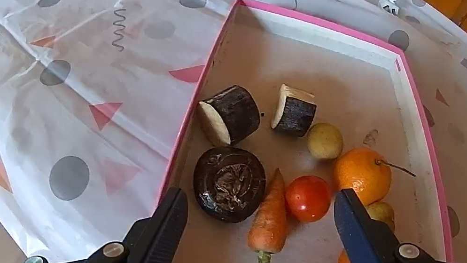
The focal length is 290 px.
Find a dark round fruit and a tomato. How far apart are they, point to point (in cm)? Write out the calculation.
Dark round fruit: at (229, 184), depth ≈ 15.5 cm
Tomato: at (308, 199), depth ≈ 15.9 cm
Gap in the image plane ≈ 4.5 cm
Depth gap = 15.9 - 15.5 = 0.4 cm
Straight-line distance = √(gap in the image plane² + depth gap²) = √(4.5² + 0.4²) = 4.5 cm
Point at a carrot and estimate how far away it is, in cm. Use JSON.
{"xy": [269, 219], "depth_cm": 15.2}
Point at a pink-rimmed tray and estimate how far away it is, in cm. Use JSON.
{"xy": [325, 63], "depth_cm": 27.9}
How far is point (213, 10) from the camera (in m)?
0.298
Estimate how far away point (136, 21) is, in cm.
26.3
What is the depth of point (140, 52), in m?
0.237
